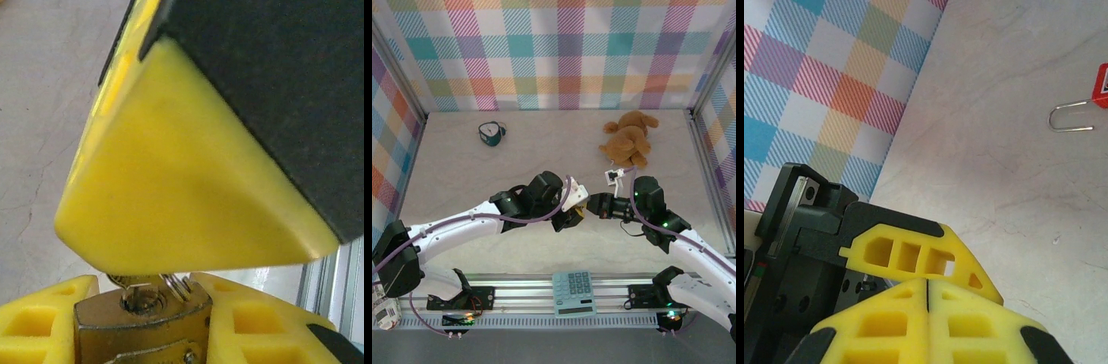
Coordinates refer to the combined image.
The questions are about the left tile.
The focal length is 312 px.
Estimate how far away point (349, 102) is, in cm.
3.3
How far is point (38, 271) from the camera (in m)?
0.253
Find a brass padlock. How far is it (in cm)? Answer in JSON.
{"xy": [143, 336], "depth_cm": 6.4}
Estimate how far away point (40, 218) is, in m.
0.270
